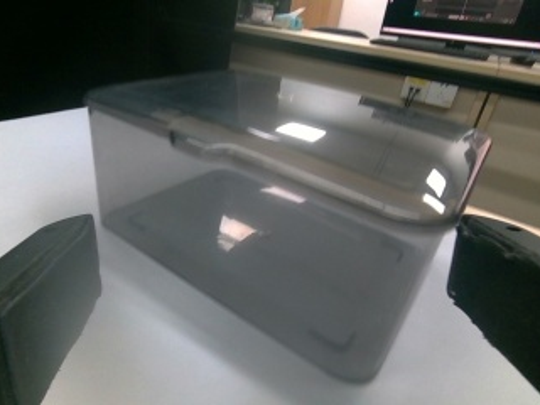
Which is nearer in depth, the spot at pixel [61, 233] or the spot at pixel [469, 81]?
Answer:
the spot at pixel [61, 233]
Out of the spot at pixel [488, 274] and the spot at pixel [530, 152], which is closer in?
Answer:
the spot at pixel [488, 274]
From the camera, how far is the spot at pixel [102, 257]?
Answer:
9.6 in
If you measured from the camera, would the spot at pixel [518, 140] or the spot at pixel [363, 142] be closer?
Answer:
the spot at pixel [363, 142]
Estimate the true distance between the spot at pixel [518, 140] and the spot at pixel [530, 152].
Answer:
2.1 in
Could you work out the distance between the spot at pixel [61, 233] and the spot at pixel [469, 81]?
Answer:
42.5 in
